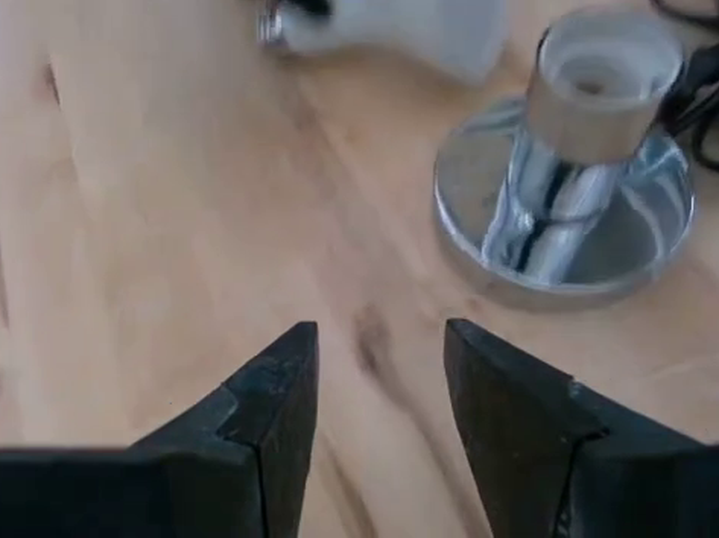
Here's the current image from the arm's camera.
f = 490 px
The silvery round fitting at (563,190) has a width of 9.8 cm.
